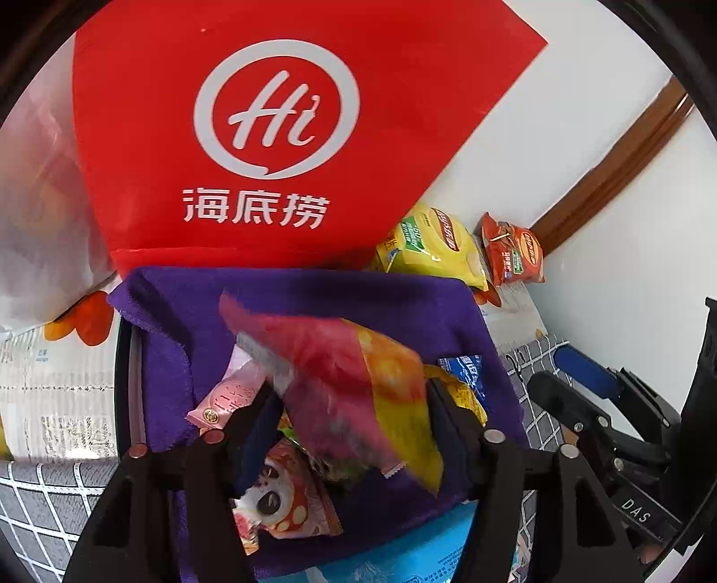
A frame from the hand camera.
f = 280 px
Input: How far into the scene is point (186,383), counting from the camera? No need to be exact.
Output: 16 cm.
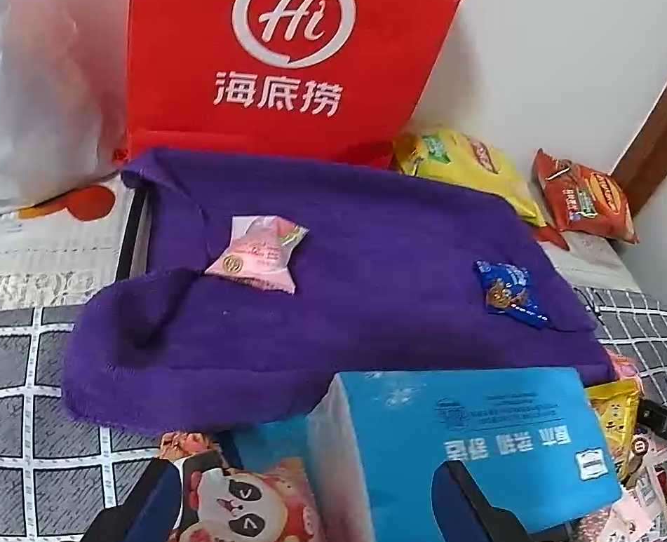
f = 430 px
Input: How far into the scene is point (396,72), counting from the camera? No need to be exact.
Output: 31 cm.
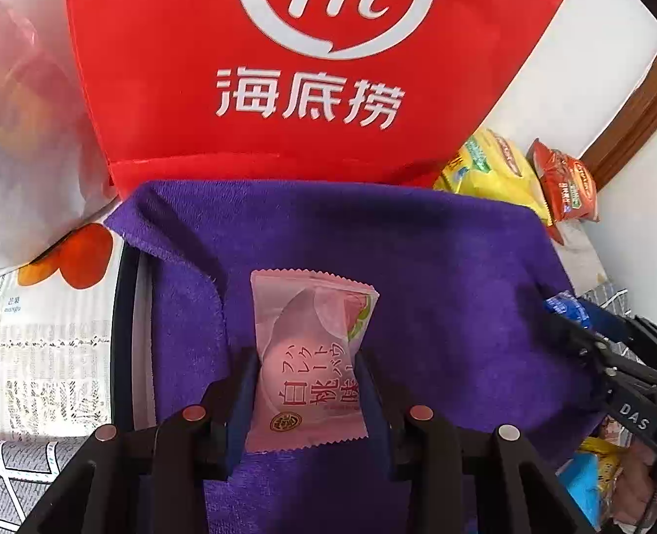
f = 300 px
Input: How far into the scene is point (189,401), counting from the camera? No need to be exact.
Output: 12 cm.
